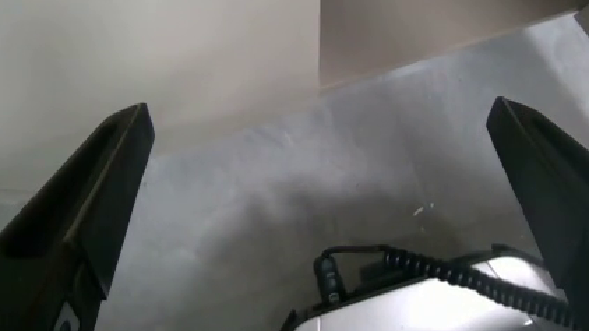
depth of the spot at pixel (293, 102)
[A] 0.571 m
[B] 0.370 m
A
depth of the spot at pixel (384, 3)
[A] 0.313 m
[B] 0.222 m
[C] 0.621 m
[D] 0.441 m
C
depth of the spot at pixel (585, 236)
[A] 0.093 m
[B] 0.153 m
A
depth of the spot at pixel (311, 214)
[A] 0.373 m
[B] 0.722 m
B
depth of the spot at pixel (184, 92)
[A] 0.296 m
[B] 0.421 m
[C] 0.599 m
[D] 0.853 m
B
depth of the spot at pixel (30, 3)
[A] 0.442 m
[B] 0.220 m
B
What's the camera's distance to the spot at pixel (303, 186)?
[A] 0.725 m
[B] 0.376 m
A
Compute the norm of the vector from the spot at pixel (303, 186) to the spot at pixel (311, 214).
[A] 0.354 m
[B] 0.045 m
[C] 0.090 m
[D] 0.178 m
B
